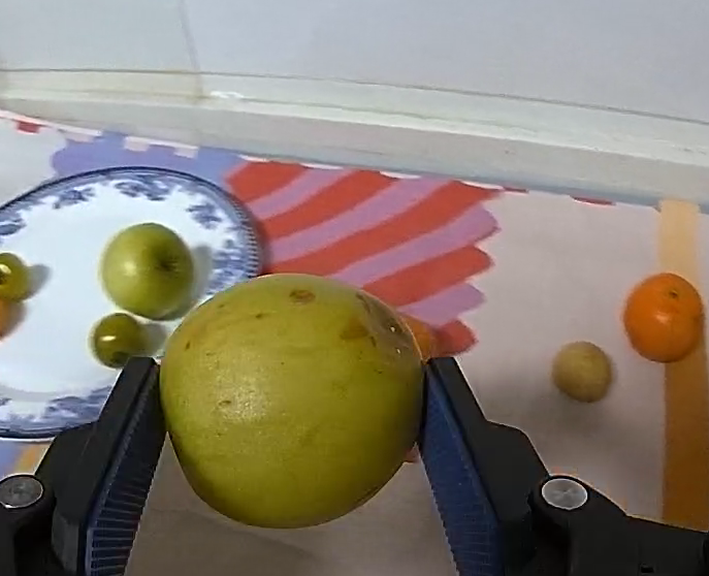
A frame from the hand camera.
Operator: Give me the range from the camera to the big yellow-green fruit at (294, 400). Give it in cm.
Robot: 9.8 cm.
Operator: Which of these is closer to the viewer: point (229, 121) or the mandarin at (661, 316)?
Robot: The mandarin at (661, 316).
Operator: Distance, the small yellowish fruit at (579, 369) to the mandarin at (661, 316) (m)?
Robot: 0.048 m.
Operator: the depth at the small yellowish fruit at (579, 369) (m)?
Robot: 0.267 m.
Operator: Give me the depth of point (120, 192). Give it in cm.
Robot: 40.0 cm.
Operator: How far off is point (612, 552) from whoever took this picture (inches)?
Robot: 2.8 in.
